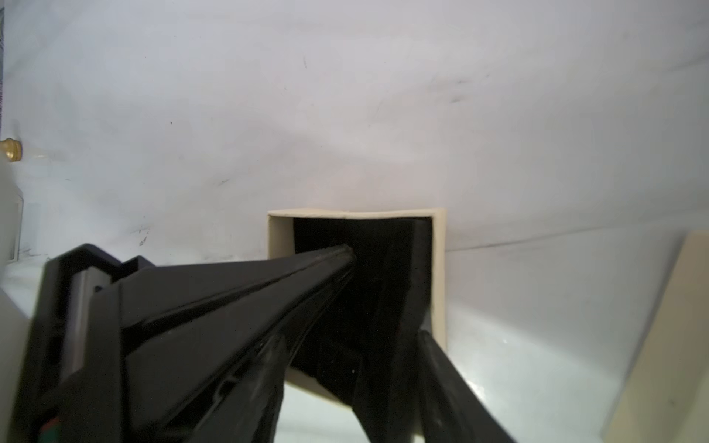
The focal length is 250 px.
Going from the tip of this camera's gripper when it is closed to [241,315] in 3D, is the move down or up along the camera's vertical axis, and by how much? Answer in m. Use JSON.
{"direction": "up", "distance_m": 0.021}

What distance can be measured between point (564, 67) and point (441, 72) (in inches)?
1.92

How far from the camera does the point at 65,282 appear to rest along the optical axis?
0.285 feet

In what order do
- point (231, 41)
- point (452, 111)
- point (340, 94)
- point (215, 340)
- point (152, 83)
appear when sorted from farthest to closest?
1. point (152, 83)
2. point (231, 41)
3. point (340, 94)
4. point (452, 111)
5. point (215, 340)

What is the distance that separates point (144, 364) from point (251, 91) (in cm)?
15.4

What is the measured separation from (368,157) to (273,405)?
0.111 m

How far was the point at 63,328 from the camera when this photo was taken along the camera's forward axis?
78 mm

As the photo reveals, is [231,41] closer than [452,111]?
No

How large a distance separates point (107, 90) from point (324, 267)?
29.2 cm

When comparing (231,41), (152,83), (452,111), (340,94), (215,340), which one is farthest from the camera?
(152,83)

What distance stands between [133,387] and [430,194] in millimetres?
125

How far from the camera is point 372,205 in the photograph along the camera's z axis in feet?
0.452

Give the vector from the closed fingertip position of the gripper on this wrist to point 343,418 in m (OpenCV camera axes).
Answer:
(-0.002, 0.068, 0.057)

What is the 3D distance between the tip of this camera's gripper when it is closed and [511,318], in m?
0.079

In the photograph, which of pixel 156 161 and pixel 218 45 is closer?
pixel 218 45

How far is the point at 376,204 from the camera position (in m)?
0.137

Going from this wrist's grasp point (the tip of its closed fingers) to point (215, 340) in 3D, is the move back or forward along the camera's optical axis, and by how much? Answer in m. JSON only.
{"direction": "back", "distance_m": 0.025}

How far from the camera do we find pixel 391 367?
0.084m

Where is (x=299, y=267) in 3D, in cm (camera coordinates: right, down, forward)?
(-1.8, 1.9, 9.4)

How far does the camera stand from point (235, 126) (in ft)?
0.576

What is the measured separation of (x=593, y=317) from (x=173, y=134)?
0.282 m

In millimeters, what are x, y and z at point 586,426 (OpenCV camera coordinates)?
(102, 85, 106)

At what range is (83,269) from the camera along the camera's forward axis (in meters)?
0.092

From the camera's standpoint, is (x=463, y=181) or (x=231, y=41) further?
(x=231, y=41)

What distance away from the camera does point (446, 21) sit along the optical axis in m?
0.120

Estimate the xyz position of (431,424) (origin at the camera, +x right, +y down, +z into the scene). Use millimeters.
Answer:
(27, 61, 77)

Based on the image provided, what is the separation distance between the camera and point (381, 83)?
133mm
